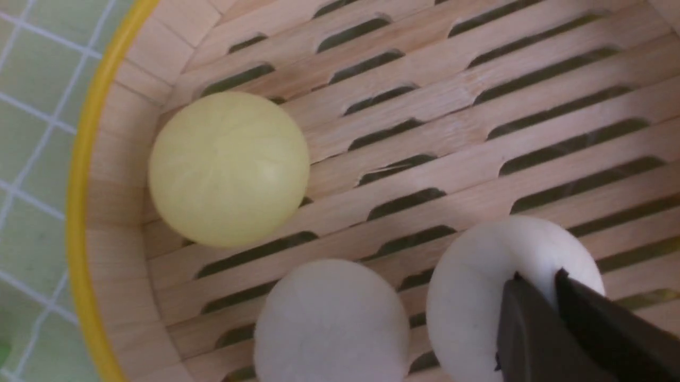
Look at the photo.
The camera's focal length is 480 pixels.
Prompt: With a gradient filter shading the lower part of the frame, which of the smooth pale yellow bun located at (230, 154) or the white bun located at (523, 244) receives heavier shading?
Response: The white bun.

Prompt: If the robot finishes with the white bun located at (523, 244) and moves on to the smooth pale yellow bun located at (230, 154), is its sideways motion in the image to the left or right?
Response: Left.

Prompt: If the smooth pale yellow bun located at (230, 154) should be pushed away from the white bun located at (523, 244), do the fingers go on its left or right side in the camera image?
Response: Right.

